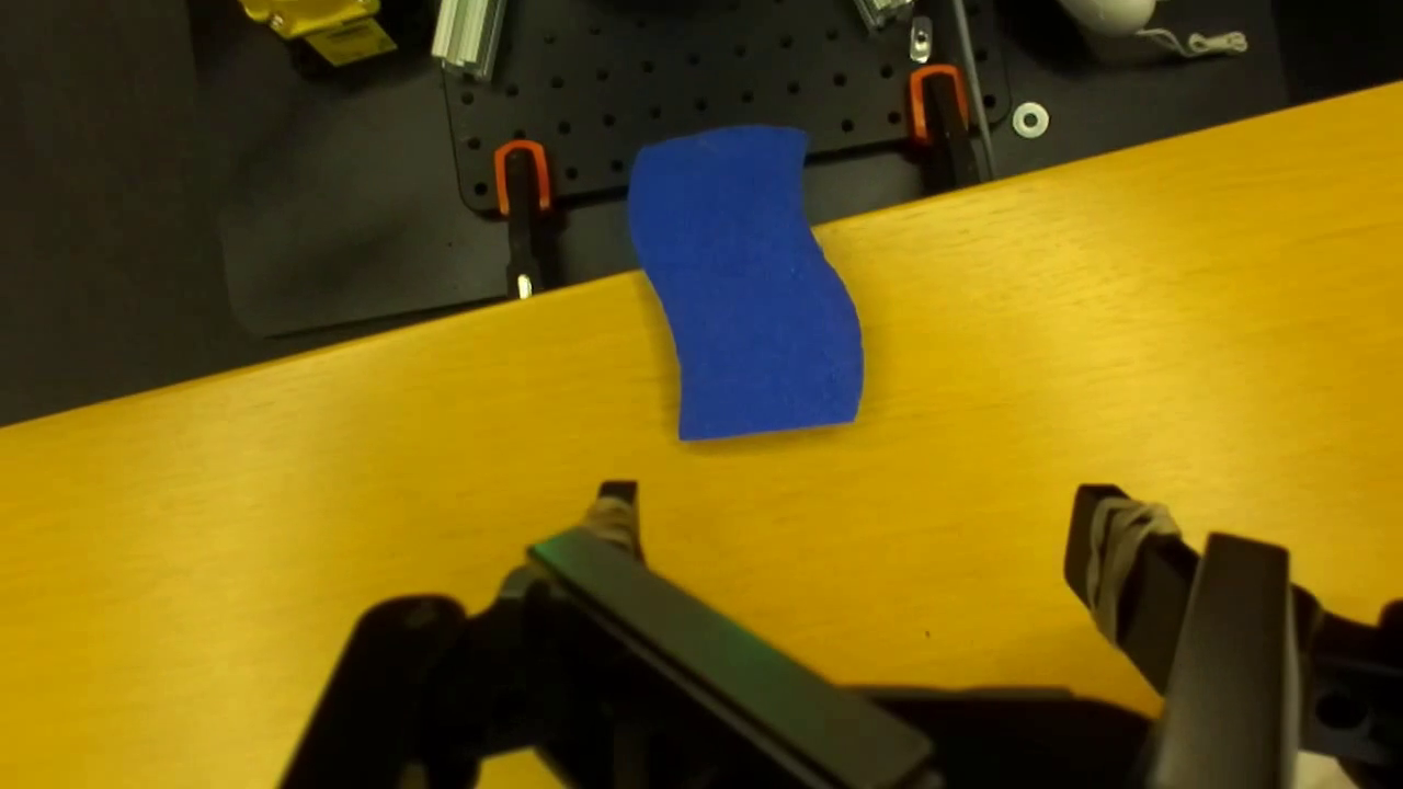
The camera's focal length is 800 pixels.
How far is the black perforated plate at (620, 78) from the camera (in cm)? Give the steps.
True span ≈ 25.6 cm
Opposite edges: (449, 113), (906, 51)
Apparent span = √((906 - 449)² + (113 - 51)²) = 461 px
Distance = focal length × true span / apparent span = 800 × 25.6 / 461 = 44.4 cm
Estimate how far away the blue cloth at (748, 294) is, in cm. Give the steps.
True span ≈ 11.4 cm
Opposite edges: (710, 132), (781, 430)
Apparent span = √((781 - 710)² + (430 - 132)²) = 306 px
Distance = focal length × true span / apparent span = 800 × 11.4 / 306 = 29.8 cm
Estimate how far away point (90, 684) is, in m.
0.32
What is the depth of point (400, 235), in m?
0.47
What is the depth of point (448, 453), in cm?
31.6
